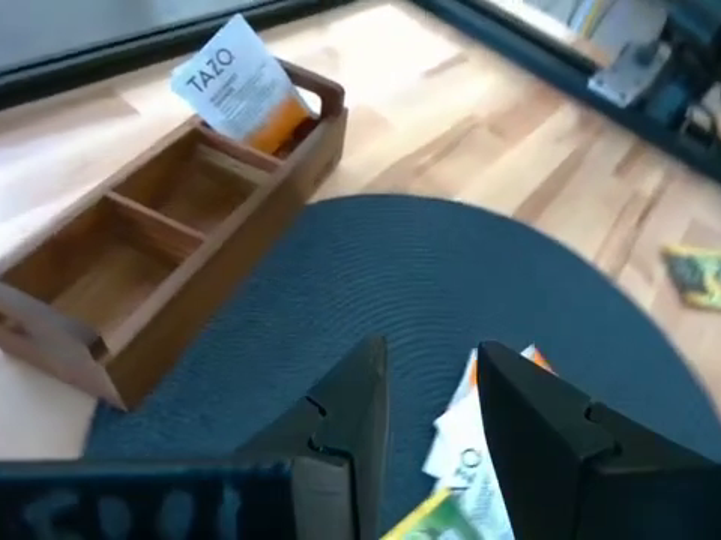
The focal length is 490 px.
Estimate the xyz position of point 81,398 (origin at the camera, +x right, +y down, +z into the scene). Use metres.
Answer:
(-0.139, 0.064, 0.252)

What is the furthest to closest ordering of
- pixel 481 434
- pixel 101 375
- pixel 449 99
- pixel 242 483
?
pixel 449 99
pixel 481 434
pixel 101 375
pixel 242 483

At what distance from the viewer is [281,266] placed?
0.32 m

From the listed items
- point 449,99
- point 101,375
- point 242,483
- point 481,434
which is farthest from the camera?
point 449,99

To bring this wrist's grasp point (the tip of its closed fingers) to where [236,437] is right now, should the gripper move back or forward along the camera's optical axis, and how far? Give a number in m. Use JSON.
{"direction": "forward", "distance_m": 0.143}

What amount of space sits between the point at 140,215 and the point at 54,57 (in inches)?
7.83

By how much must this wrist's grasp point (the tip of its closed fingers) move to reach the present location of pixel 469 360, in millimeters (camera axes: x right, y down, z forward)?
(50, 37, 191)

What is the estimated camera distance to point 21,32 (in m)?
0.40

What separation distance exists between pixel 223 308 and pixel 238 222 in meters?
0.06

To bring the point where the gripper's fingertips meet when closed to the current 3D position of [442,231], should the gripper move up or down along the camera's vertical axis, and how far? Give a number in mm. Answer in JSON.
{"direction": "up", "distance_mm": 49}

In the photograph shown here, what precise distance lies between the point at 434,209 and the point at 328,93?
118mm

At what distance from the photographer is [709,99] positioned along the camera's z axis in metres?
0.53

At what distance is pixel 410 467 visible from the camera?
256 millimetres

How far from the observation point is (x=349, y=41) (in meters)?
0.52

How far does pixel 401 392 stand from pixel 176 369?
0.12 meters

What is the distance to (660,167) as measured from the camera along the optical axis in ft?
1.62

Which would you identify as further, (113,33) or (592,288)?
(113,33)

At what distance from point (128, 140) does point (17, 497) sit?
14.94 inches

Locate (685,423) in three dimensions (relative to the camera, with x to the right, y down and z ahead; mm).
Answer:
(214, 101, 302)

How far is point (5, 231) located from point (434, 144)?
1.061ft

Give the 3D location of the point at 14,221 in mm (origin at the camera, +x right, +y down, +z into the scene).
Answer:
(-210, -30, 310)

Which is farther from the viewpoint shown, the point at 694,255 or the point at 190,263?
the point at 694,255

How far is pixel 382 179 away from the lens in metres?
0.40

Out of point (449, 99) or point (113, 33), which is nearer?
point (113, 33)

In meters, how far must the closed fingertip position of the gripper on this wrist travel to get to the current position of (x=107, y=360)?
0.17

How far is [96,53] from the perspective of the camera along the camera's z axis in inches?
15.52

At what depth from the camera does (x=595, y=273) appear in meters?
0.37
